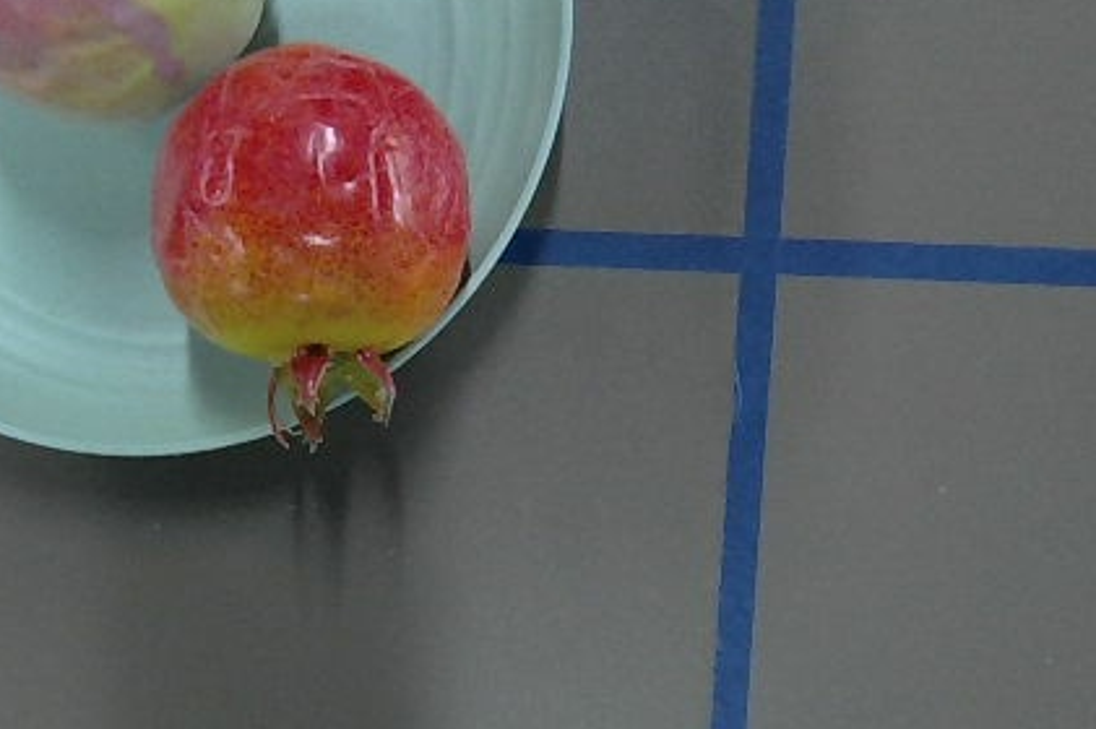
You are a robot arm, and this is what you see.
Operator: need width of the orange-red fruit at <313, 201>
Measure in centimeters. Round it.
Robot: It measures about 8 centimeters.
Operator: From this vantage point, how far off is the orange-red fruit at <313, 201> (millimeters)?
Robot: Close to 267 millimeters.
